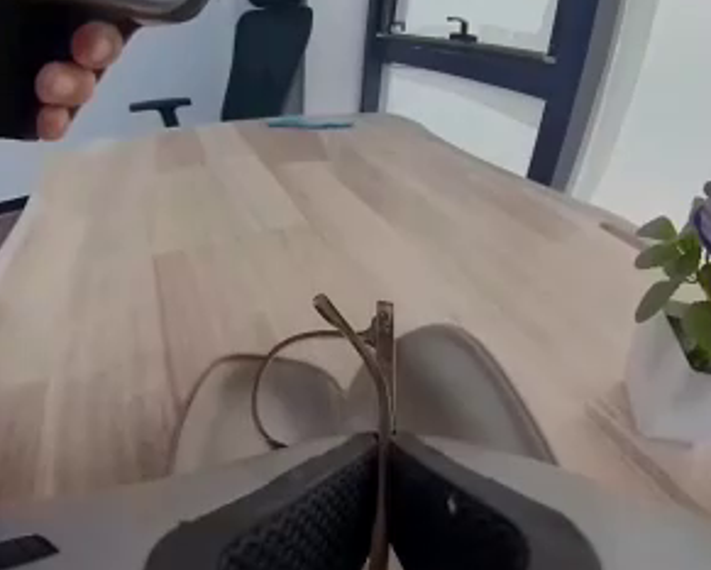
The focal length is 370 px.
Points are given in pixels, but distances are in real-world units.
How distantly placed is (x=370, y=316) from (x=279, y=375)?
0.262ft

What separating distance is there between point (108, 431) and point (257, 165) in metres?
0.418

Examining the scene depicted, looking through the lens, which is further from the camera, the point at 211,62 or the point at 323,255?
the point at 211,62

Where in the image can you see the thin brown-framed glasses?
(348, 360)

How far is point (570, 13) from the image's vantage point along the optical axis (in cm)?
56.4

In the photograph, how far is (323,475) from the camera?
0.279 feet

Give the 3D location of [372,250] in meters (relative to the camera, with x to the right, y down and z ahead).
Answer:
(0.016, -0.032, 0.339)

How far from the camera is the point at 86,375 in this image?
20.4cm

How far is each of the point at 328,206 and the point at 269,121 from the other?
1.372 feet

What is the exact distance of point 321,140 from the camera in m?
0.623

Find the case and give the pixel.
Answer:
(453,380)

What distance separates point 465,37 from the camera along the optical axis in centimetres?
92.8

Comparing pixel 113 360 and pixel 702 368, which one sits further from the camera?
pixel 113 360

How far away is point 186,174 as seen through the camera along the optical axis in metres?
0.469

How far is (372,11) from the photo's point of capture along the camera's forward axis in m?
1.176

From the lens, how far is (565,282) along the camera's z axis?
313 millimetres

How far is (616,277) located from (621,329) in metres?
0.088

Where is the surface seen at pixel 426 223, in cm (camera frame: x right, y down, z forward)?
(7.7, -6.6, 38.9)

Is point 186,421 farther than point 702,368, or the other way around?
point 186,421
